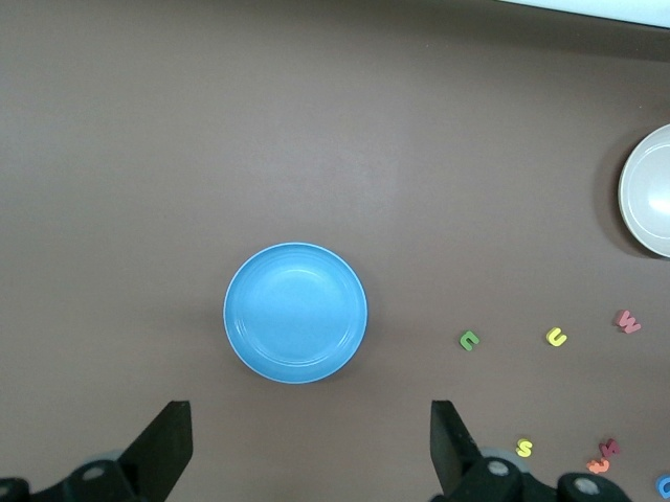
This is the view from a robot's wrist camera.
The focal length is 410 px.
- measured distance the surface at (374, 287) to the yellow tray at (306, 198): not in frame
